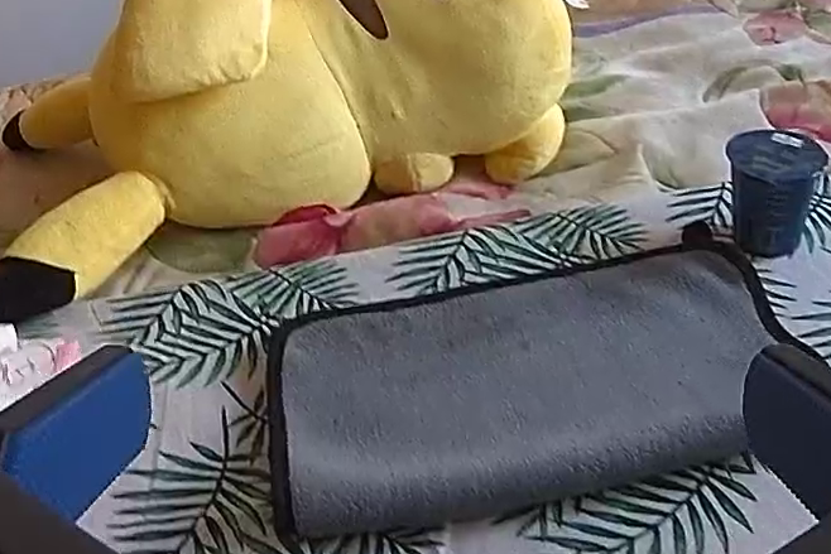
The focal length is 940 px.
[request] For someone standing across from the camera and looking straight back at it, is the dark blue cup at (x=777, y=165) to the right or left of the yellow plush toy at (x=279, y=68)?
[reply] left
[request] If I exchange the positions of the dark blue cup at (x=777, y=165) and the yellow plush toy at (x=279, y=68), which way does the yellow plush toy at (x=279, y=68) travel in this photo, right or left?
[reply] right
